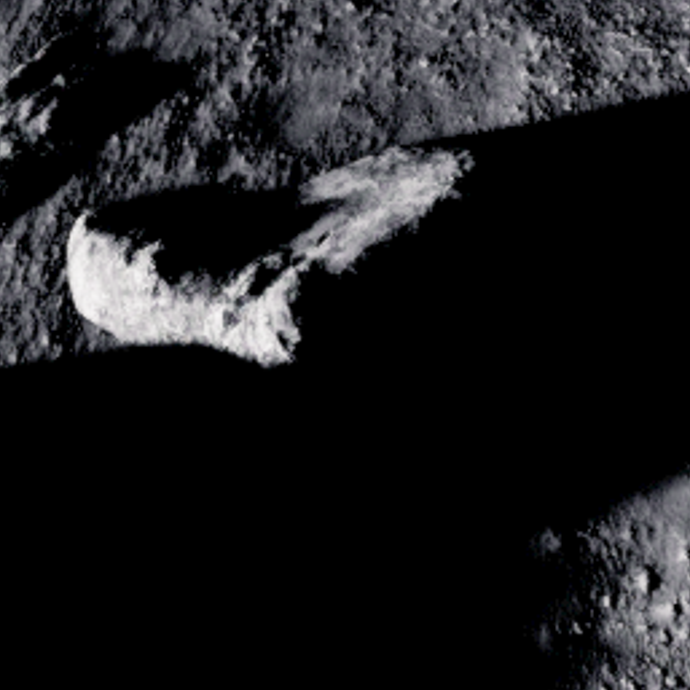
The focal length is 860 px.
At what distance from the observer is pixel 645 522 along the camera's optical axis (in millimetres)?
4630

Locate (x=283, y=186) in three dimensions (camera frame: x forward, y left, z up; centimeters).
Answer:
(688, 52, 132)

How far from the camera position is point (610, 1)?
634 cm

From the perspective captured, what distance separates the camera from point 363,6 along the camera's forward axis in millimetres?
7612

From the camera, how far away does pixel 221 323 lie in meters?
5.87

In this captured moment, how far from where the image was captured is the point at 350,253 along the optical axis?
548cm

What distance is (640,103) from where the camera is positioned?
580 cm

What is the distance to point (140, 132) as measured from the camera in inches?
321

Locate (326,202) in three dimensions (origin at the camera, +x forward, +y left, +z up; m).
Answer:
(6.31, 0.16, 1.08)

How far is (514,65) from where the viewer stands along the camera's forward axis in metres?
6.45

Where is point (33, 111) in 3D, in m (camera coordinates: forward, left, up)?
(8.89, 3.46, 2.59)

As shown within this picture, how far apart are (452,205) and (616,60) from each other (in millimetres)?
1804

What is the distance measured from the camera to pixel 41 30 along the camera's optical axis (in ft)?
34.0
